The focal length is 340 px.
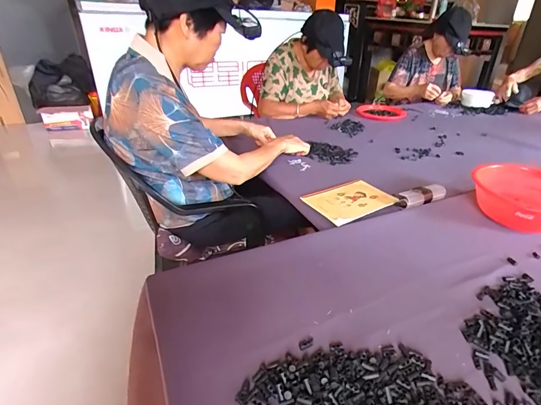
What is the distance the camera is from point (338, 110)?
153.0cm

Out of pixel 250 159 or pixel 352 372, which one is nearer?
pixel 352 372

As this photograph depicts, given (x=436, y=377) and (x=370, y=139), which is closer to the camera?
(x=436, y=377)

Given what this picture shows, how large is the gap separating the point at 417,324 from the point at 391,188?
62.5 cm

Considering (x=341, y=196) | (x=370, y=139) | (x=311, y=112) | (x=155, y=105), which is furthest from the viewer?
(x=311, y=112)

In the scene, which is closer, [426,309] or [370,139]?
[426,309]

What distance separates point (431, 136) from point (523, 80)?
130.9 cm

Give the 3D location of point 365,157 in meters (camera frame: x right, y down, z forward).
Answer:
(0.335, -0.158, 1.158)

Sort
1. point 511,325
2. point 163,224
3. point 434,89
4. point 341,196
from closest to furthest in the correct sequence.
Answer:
point 511,325, point 341,196, point 163,224, point 434,89

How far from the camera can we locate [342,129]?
56.07 inches

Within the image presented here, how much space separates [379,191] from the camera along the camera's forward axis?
0.89m

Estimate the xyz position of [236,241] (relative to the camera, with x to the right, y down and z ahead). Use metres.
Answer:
(-0.098, 0.113, 1.006)

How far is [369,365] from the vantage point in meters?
0.43

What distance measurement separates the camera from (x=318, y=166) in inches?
43.00

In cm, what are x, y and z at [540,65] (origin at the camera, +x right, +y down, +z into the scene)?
(168.6, -85.9, 196.6)

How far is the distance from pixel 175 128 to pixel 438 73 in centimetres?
189.5

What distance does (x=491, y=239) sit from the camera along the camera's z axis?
0.68m

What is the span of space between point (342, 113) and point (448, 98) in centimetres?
80.8

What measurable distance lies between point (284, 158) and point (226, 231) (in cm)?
30.1

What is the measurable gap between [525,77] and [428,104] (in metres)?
0.78

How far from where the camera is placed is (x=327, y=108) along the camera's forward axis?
4.962 feet

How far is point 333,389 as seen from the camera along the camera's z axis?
39.7 centimetres

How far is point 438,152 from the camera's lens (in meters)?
1.22
